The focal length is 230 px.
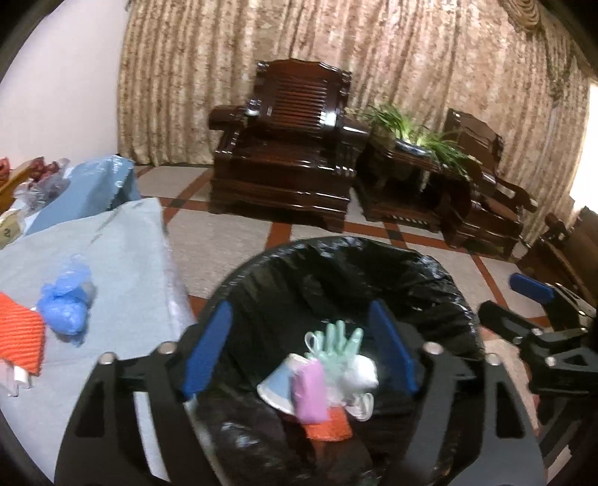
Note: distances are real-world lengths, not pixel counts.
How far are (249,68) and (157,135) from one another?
3.494ft

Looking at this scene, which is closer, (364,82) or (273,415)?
(273,415)

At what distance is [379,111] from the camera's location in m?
1.365

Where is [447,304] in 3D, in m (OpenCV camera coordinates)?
(0.194, 0.077, 0.253)

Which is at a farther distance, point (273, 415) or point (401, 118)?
point (401, 118)

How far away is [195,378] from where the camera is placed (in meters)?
0.066

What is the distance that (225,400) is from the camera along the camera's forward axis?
15.1 cm

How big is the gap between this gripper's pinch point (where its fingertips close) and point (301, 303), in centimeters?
21.5

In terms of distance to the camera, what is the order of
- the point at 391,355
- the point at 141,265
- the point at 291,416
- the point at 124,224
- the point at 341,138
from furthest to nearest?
the point at 341,138, the point at 124,224, the point at 141,265, the point at 291,416, the point at 391,355

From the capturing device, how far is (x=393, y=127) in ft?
4.311

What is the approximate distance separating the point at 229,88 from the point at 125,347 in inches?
79.58

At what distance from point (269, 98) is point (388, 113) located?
0.846m

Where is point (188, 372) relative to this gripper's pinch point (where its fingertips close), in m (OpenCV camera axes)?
(-0.038, 0.008, -0.068)

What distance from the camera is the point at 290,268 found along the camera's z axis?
1.041ft

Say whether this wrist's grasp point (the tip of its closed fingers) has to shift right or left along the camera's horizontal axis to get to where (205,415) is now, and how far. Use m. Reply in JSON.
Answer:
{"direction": "left", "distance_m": 0.073}

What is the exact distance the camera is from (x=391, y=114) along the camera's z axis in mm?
1300

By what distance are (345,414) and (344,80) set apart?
69.45 inches

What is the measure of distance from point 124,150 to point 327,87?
6.864 ft

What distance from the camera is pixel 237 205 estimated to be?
1370mm

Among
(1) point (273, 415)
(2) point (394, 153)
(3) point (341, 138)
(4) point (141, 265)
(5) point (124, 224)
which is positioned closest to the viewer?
(1) point (273, 415)

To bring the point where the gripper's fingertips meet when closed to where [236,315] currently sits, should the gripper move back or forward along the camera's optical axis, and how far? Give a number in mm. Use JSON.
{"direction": "forward", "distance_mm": 117}

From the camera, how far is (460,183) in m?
1.291

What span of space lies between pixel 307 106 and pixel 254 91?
401mm

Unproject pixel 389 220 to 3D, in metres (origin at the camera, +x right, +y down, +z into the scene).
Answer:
(0.619, -0.177, 1.529)

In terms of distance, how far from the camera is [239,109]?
108.1 centimetres

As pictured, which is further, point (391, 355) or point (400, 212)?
point (400, 212)

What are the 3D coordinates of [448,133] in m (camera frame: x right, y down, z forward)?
(1.208, -0.920, 1.443)
